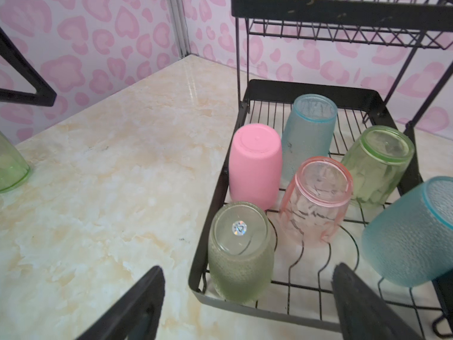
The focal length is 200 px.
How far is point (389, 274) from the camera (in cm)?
23.1
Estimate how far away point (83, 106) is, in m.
0.572
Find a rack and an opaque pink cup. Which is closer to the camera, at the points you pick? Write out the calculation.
Rack: pixel (413, 16), depth ≈ 17.5 cm
Opaque pink cup: pixel (255, 158), depth ≈ 22.6 cm
Comparison: 17.5 < 22.6
Closer: rack
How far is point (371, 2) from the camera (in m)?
0.174
